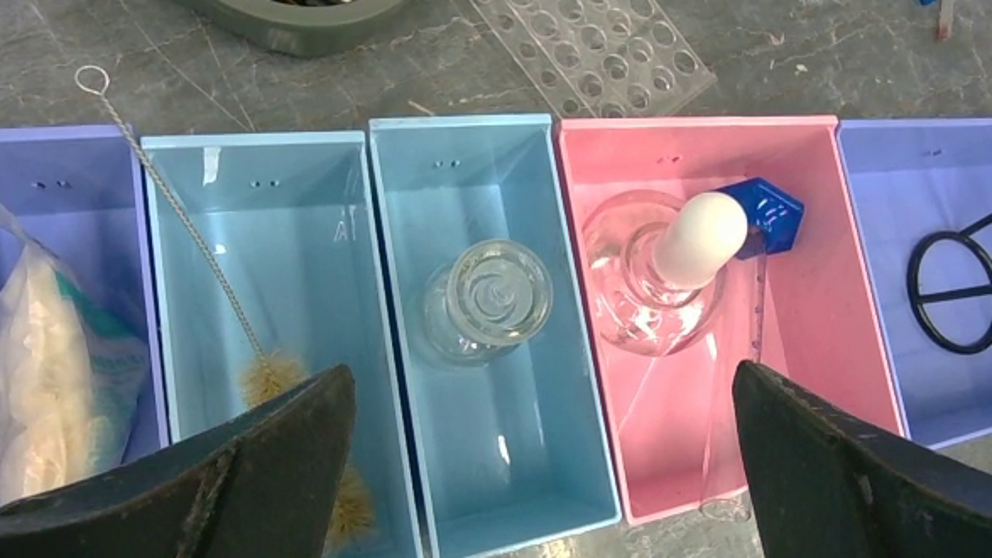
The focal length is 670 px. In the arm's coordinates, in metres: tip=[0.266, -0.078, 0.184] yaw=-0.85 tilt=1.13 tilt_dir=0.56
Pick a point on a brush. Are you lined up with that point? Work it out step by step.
Brush: pixel (276, 371)
Spot straight below the gripper: (431, 413)
Error right in the picture ~ -0.066 m
Error up in the picture ~ 0.014 m
Picture right, in the arm's axes = (cos(yaw), sin(yaw)) = (cos(-0.85), sin(-0.85)) = (0.660, -0.751)
Picture up, in the arm's axes = (-sin(yaw), cos(yaw)) = (0.751, 0.660)
Move = error right * picture right + error up * picture up = -0.066 * (0.660, -0.751) + 0.014 * (0.751, 0.660) = (-0.033, 0.059) m
New position = tip + move = (0.266, -0.078) + (-0.033, 0.059) = (0.233, -0.019) m
Distance to move = sqrt((-0.033)**2 + 0.059**2) = 0.068 m
Lined up (within 0.02 m)? 0.068 >= 0.02, so no
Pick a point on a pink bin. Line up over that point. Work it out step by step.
Pink bin: pixel (670, 416)
Spot straight below the gripper: (431, 413)
Error right in the picture ~ 0.125 m
Error up in the picture ~ -0.001 m
Picture right, in the arm's axes = (cos(yaw), sin(yaw)) = (cos(-0.85), sin(-0.85)) = (0.660, -0.751)
Picture up, in the arm's axes = (-sin(yaw), cos(yaw)) = (0.751, 0.660)
Move = error right * picture right + error up * picture up = 0.125 * (0.660, -0.751) + (-0.001) * (0.751, 0.660) = (0.082, -0.095) m
New position = tip + move = (0.266, -0.078) + (0.082, -0.095) = (0.348, -0.173) m
Distance to move = sqrt(0.082**2 + (-0.095)**2) = 0.125 m
Lined up already (within 0.02 m)? 0.125 >= 0.02, so no
